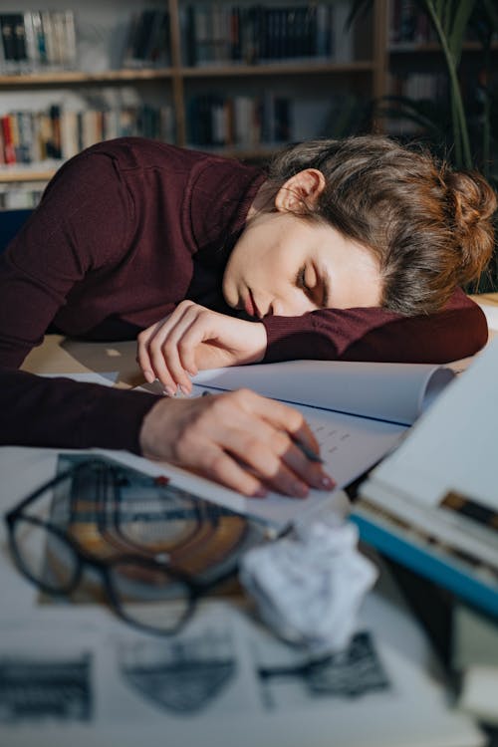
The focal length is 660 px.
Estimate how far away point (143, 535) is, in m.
0.452
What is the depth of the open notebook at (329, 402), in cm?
68.6
